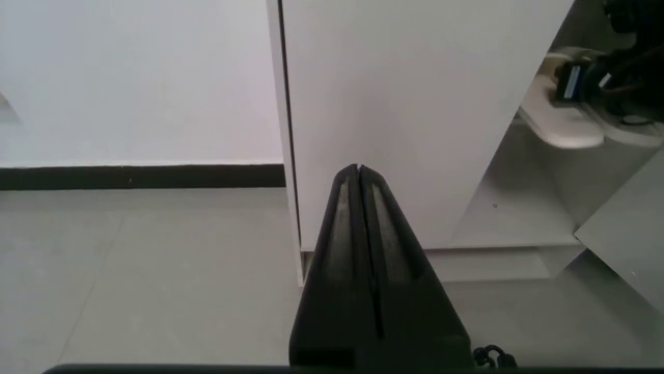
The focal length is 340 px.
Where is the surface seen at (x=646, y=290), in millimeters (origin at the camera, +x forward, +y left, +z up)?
(434, -413, -128)

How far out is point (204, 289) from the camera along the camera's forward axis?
57.2 cm

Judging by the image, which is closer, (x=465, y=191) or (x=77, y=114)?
(x=465, y=191)

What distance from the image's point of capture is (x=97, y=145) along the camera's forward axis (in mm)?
622

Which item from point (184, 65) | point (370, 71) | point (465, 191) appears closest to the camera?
point (370, 71)

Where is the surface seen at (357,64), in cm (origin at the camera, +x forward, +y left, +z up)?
(27.4, -2.1, 10.4)

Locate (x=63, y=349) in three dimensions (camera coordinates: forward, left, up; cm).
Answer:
(51.2, 41.5, -24.4)

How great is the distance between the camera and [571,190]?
0.53 meters

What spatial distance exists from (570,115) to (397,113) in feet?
0.65

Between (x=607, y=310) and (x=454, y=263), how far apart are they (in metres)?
0.27

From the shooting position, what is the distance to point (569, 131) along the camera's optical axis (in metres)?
0.34

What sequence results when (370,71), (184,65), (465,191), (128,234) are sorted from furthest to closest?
1. (128,234)
2. (184,65)
3. (465,191)
4. (370,71)

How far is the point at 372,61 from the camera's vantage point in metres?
0.27

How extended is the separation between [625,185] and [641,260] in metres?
0.10

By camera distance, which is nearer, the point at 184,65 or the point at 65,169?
the point at 184,65

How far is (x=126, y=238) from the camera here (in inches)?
24.65

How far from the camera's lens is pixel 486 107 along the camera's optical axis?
0.31 metres

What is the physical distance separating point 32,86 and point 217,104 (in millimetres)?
295

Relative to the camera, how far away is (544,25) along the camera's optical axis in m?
0.26

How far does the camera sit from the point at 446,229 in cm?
46.1

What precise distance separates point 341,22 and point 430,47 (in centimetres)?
7.5

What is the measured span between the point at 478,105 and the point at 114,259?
0.64 metres
